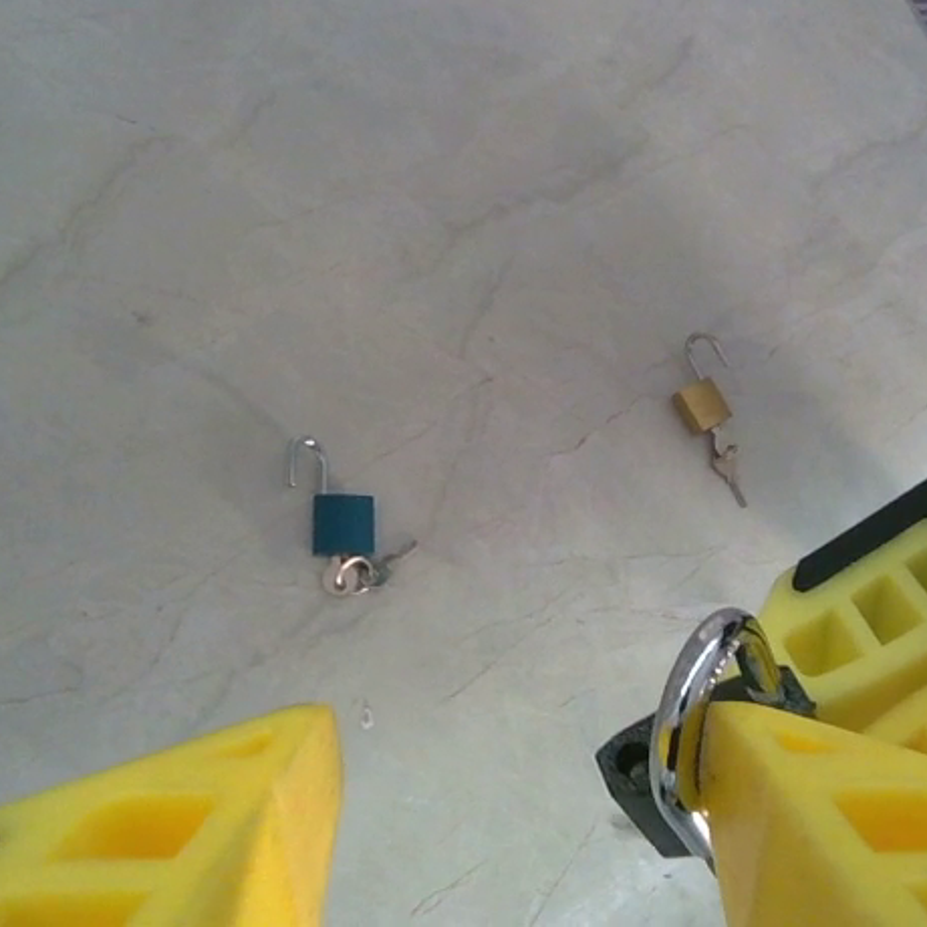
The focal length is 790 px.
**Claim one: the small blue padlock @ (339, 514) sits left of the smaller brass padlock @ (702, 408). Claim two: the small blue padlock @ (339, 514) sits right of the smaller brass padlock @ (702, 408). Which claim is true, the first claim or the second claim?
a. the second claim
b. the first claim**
b.

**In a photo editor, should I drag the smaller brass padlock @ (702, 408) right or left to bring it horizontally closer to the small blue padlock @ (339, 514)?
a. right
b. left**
b.

